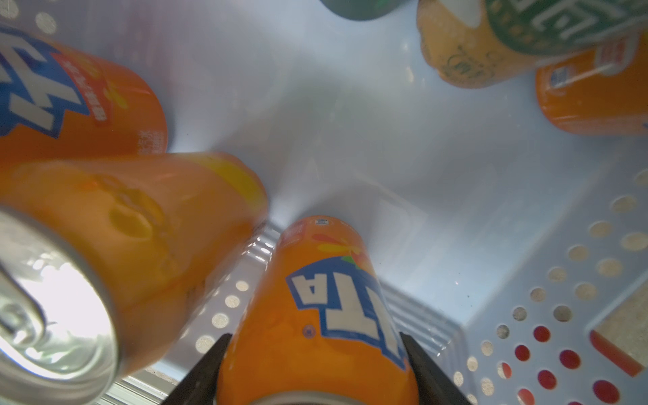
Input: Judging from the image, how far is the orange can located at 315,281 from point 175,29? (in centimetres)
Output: 15.9 cm
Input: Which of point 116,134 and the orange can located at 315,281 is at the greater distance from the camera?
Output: point 116,134
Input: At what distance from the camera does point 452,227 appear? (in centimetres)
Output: 15.2 cm
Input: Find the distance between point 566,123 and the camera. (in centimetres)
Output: 11.7 cm
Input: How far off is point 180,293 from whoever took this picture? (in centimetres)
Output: 6.6 cm
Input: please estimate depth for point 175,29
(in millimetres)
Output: 135 mm
